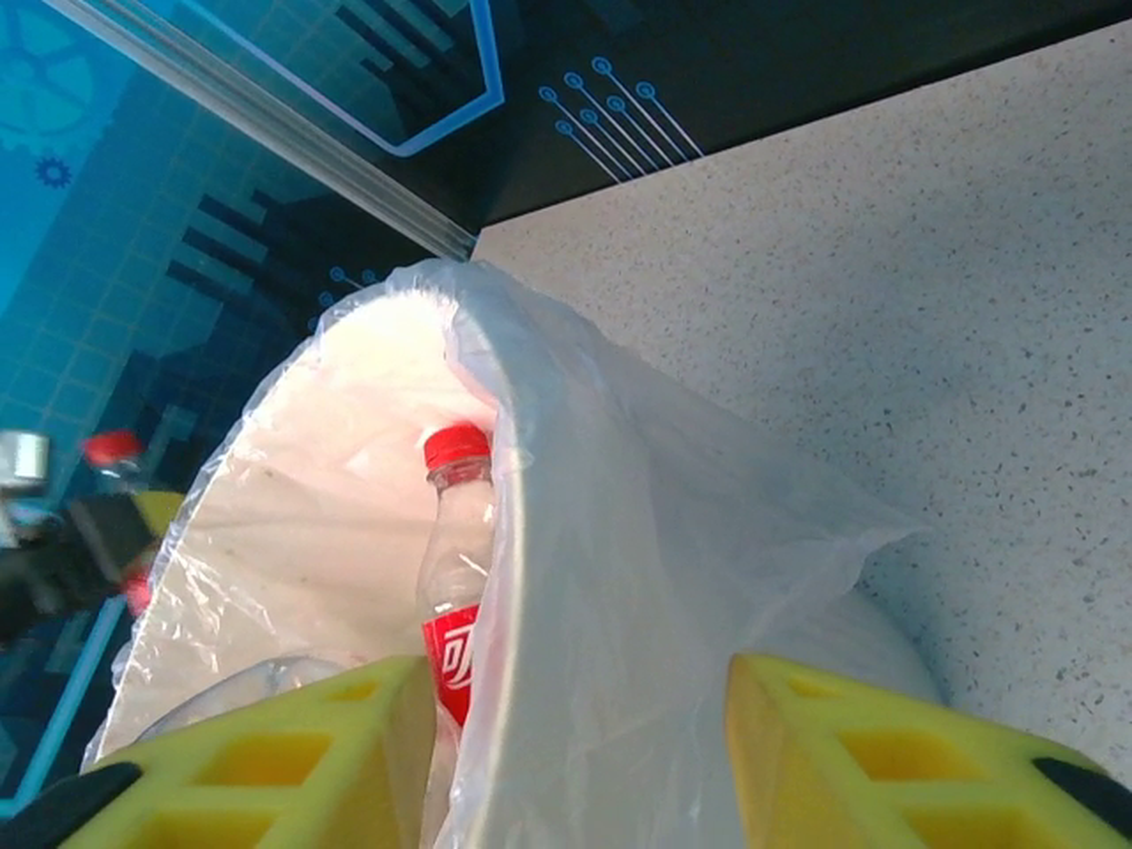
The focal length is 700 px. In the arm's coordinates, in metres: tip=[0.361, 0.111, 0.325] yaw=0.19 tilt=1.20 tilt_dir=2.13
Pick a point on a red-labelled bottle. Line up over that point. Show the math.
Red-labelled bottle: pixel (457, 451)
Spot straight below the gripper: (1101, 826)
Error right in the image ~ -0.157 m
Error up in the image ~ 0.147 m
Image right, in the arm's axes = (cos(yaw), sin(yaw)) = (cos(0.19), sin(0.19)) = (0.982, 0.189)
Image up, in the arm's axes = (-sin(yaw), cos(yaw)) = (-0.189, 0.982)
Move = error right * image right + error up * image up = -0.157 * (0.982, 0.189) + 0.147 * (-0.189, 0.982) = (-0.182, 0.115) m
New position = tip + move = (0.361, 0.111) + (-0.182, 0.115) = (0.179, 0.226) m
Length of the move = sqrt((-0.182)**2 + 0.115**2) = 0.215 m
Lined up before the move (within 0.02 m)? 0.215 >= 0.02, so no
